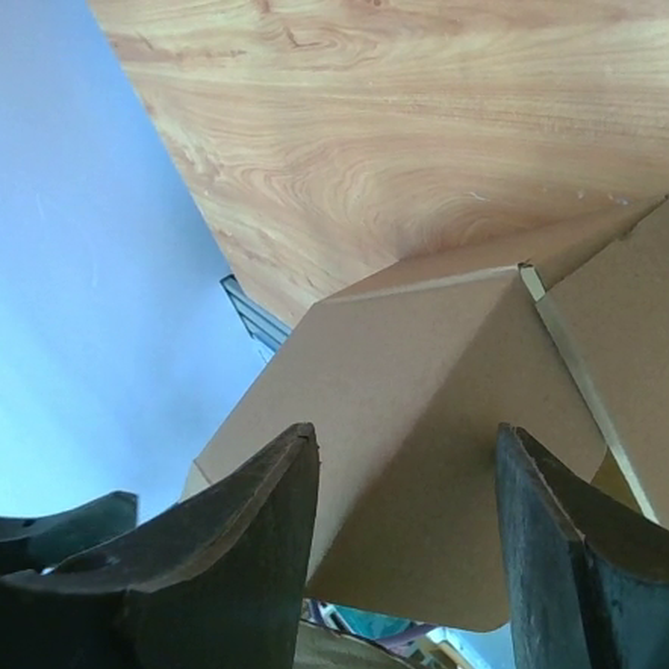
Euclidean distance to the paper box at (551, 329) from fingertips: 4.9 cm
